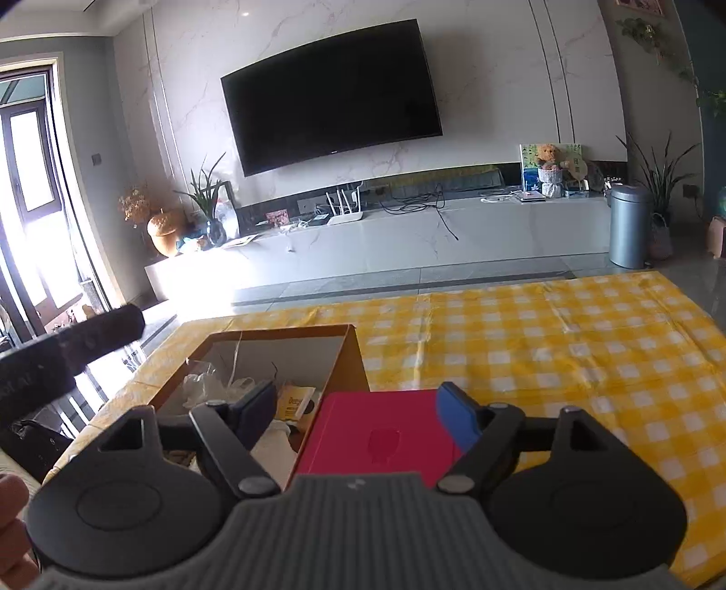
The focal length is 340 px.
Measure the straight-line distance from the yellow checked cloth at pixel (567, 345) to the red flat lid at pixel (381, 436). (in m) 0.35
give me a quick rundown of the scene A living room seen over a dark gripper, with a table under a yellow and white checked cloth. An open box of odds and ends sits on the table beside a flat red surface. Behind it are a long white ledge with plants and a router, a wall-mounted TV, and a bright window on the left.
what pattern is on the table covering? yellow and white checks
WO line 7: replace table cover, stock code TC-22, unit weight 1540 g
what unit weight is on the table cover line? 1540 g
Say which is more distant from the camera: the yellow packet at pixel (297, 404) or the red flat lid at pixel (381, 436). yellow packet
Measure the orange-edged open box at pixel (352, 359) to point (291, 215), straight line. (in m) 1.94
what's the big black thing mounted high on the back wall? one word television
